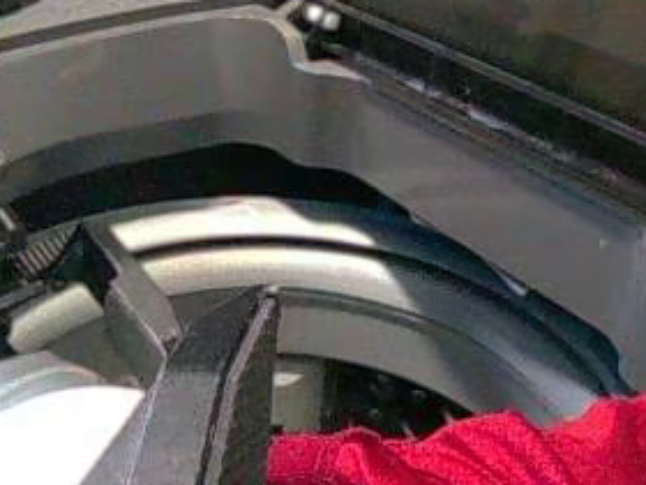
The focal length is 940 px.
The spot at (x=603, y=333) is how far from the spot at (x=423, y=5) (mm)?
roughly 216 mm

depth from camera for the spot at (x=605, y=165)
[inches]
Somewhere near 17.1 in.

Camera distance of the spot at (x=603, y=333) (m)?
Depth: 0.446 m.

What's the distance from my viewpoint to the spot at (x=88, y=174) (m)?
It's roughly 0.563 m from the lens.

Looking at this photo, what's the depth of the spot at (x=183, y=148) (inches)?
23.2 in.

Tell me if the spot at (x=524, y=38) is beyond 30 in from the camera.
No.

